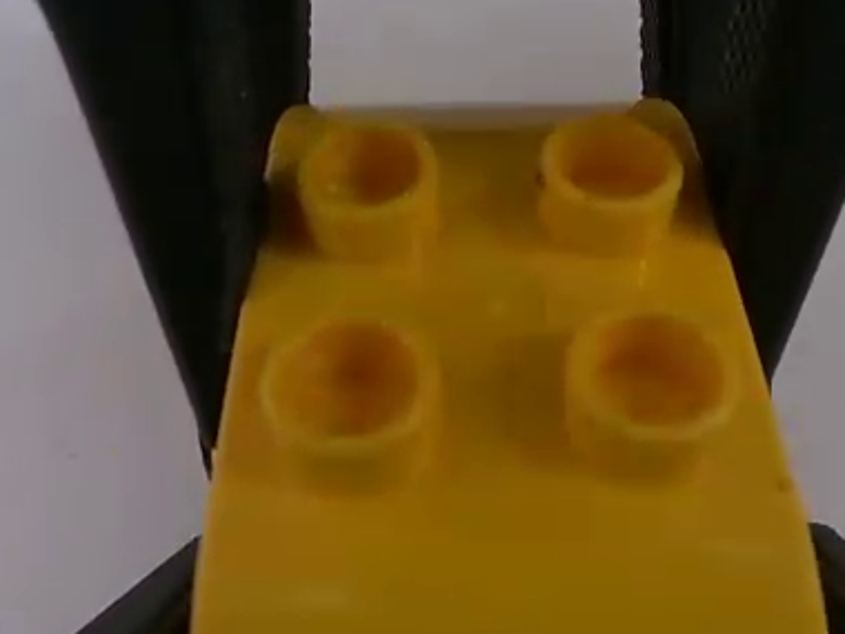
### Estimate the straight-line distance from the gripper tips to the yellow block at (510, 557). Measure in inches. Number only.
1.9

